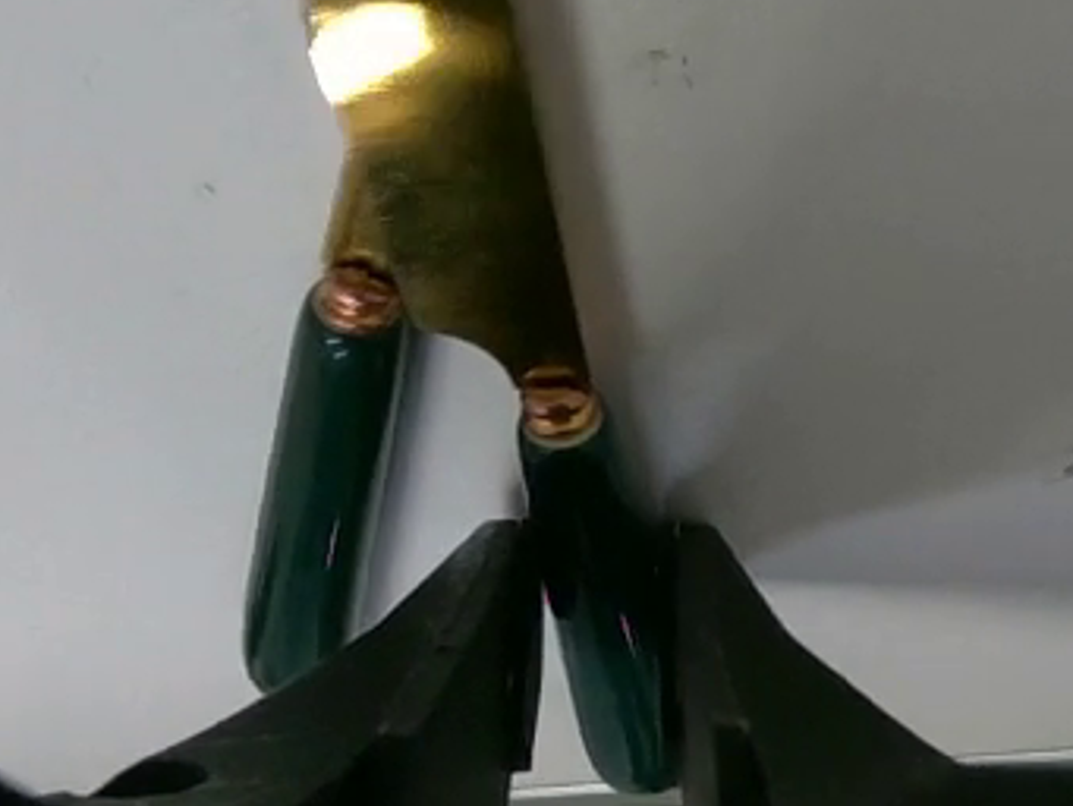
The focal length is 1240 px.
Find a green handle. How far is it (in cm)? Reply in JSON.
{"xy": [322, 489], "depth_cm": 13.1}
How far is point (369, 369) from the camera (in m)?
0.121
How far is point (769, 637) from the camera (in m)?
0.105
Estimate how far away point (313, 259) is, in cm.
12.3
